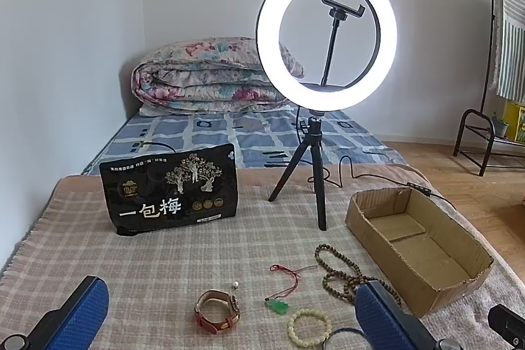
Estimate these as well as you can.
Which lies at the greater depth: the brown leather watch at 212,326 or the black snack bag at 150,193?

the black snack bag

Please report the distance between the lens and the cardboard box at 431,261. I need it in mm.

426 millimetres

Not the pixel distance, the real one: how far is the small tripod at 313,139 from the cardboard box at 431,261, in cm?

30.9 centimetres

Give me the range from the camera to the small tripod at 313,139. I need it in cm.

52.1 centimetres

